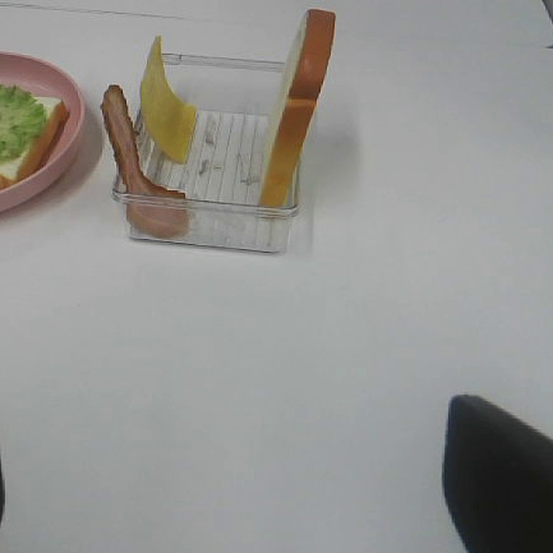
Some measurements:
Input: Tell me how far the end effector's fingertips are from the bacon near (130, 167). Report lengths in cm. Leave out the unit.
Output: 35.8
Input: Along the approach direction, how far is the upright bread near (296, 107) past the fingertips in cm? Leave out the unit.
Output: 33.7
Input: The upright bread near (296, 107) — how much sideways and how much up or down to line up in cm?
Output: 6.2 right and 3.0 up
